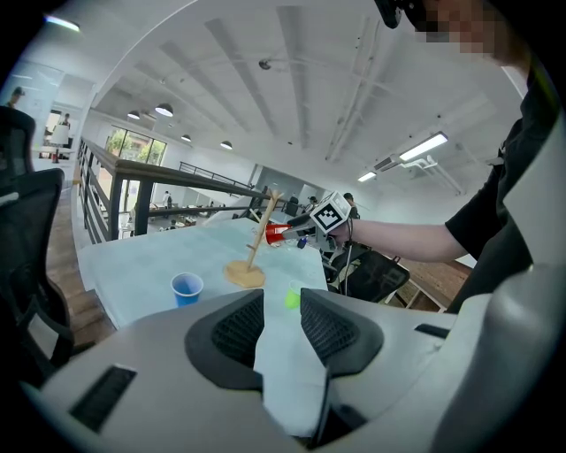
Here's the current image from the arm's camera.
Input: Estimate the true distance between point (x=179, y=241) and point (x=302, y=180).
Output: Somewhere around 5.79 meters.
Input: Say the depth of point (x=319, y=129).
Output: Approximately 3.87 meters.
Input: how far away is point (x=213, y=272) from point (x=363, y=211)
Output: I get 6.20 meters.
